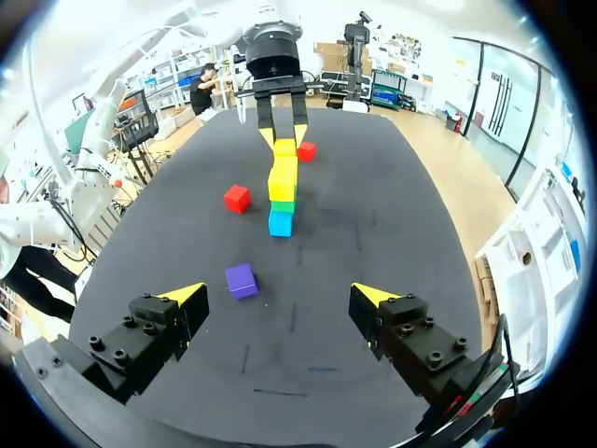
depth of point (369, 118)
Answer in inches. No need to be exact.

It's 24 inches away.

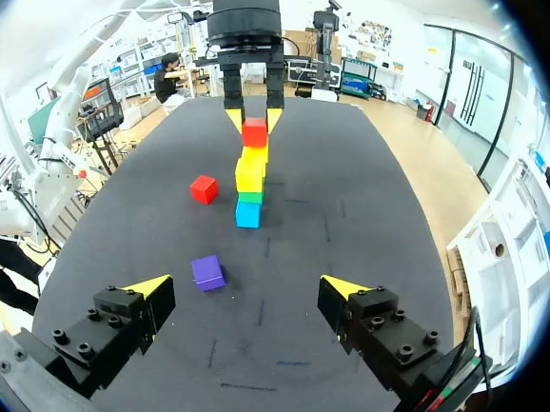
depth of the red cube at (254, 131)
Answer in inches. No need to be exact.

It's 10 inches away.

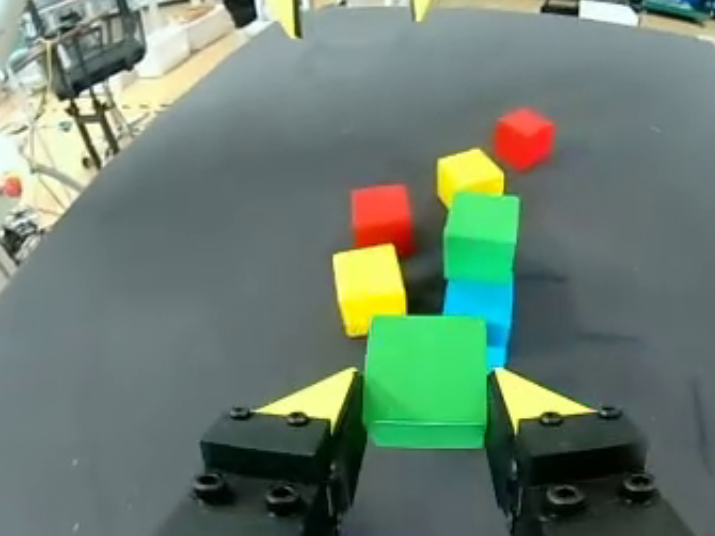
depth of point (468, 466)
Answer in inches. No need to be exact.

It's 7 inches away.

